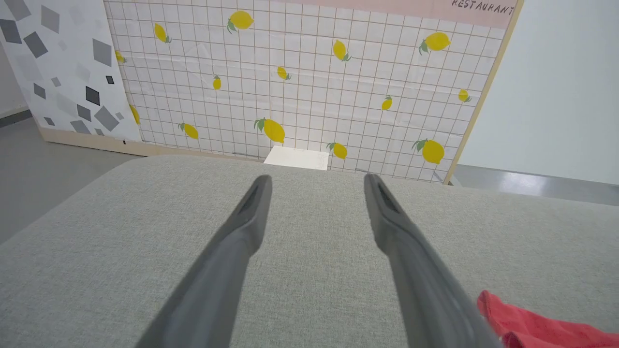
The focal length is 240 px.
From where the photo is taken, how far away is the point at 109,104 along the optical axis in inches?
36.85

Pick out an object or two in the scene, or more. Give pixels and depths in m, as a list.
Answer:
- garment (527, 326): 0.178 m
- tiled lemon-print panel (309, 81): 0.796 m

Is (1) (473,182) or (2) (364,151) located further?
(1) (473,182)

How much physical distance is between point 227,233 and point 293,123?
2.689 ft

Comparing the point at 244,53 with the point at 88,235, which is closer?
the point at 88,235

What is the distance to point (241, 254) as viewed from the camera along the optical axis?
0.077 meters

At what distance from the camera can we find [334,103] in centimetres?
82.3

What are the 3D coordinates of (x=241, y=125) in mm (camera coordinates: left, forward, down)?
(257, 913, -155)

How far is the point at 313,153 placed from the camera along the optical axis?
0.913 metres

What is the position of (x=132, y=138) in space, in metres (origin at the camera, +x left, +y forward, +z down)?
(0.764, 1.016, -0.116)

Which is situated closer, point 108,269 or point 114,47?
point 108,269

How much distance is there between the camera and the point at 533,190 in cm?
106.6

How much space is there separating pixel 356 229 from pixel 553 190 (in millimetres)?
1362

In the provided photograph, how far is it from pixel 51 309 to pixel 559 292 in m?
0.463

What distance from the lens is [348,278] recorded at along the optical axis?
8.73 inches

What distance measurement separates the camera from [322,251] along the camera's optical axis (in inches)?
9.74

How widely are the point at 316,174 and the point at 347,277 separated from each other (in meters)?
0.196

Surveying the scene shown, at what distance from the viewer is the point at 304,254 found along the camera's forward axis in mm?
243
